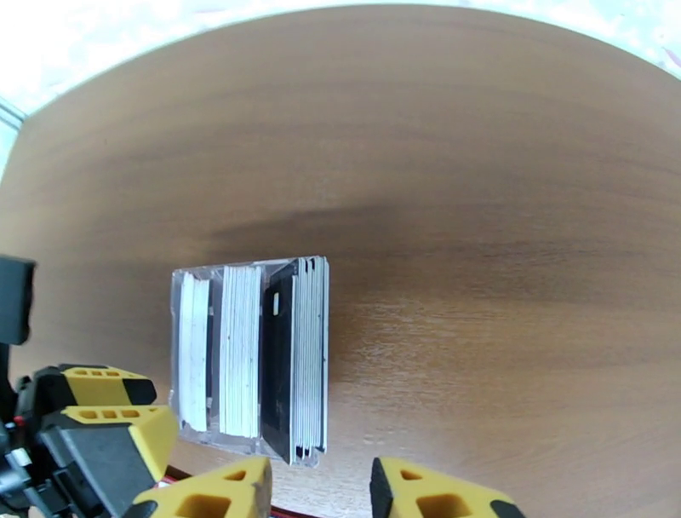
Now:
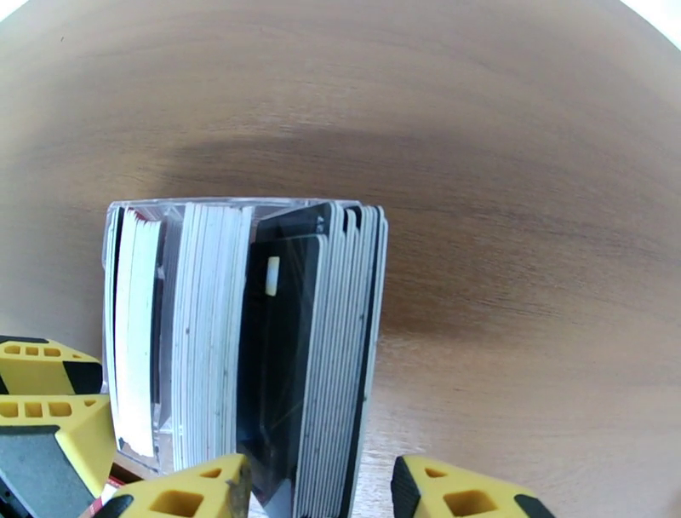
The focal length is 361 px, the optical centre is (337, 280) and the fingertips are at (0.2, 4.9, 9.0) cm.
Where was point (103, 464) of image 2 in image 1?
[164, 453]
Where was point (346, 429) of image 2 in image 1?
[317, 380]
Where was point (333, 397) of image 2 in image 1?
[309, 361]
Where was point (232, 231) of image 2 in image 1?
[251, 280]
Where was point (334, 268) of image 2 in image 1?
[303, 293]
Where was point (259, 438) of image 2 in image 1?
[272, 400]
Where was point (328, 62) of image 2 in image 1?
[310, 159]
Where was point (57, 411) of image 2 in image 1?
[127, 414]
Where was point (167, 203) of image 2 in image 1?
[212, 268]
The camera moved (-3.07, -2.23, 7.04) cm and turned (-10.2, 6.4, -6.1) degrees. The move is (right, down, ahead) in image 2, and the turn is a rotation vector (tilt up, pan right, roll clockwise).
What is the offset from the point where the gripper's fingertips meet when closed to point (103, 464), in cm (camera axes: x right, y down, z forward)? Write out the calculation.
Same point in image 1: (164, 453)
Lens distortion: too large to triangulate
Depth by eye ≈ 9.6 cm
Right of the camera ≈ -8.7 cm
Down from the camera ≈ 6.8 cm
Offset = (right, down, depth) - fingertips = (-8.7, 6.8, 9.6) - (0.2, 4.9, 9.0) = (-8.9, 1.9, 0.6) cm
Between the fingers? no
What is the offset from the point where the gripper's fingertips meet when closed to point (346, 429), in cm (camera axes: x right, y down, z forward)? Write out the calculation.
Same point in image 1: (317, 380)
Lens distortion: small
With the camera's turn undone = (317, 380) rotated by (10.2, -6.4, 6.1) degrees = (270, 310)
Shift in y = 310 - 429 = -119 px
Pixels from centre = 310 - 280 = 30 px
Depth = (focal length × move down - pixels from centre × move ahead) / shift = (361 × (-2.23) - 30 × 7.04) / (-119) = (-805.03 - 211.2) / (-119) = -1016.23 / (-119) = 8.5 cm
Right of the camera ≈ 0.2 cm
Down from the camera ≈ 3.8 cm
Offset = (right, down, depth) - fingertips = (0.2, 3.8, 8.5) - (0.2, 4.9, 9.0) = (0.0, -1.1, -0.5) cm
Between the fingers? maybe
